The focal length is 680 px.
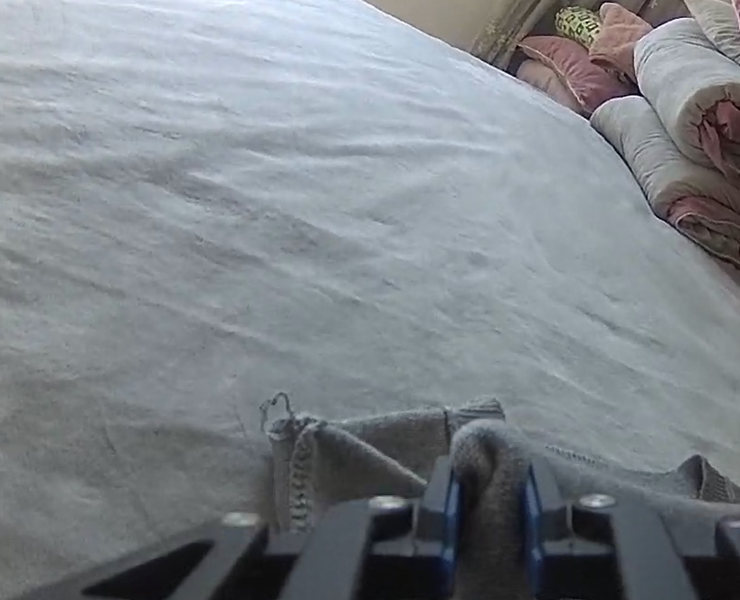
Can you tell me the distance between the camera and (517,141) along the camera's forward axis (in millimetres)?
863

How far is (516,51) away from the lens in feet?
7.204

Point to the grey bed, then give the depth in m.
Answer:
(132, 171), 0.323 m

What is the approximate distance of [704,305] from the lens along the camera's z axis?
638 millimetres

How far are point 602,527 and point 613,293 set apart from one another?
18.57 inches

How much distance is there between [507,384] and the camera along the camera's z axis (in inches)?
12.94

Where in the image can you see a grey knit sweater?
(367,452)

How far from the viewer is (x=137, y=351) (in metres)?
0.227

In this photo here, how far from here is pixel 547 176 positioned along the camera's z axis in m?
0.775

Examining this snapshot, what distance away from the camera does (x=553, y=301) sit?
1.491ft

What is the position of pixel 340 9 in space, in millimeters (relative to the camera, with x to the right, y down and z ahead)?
(-64, -491, 1075)

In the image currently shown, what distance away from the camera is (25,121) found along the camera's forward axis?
1.003ft

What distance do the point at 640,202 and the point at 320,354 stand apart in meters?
0.818

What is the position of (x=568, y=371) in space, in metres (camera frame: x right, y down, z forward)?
(0.113, 0.042, 0.375)

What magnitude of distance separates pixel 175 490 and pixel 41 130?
21.5 centimetres

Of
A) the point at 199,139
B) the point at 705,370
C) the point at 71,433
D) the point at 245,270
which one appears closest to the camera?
the point at 71,433

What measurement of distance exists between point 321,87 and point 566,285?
0.965 ft

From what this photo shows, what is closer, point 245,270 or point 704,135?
point 245,270

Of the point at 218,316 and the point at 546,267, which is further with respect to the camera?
the point at 546,267
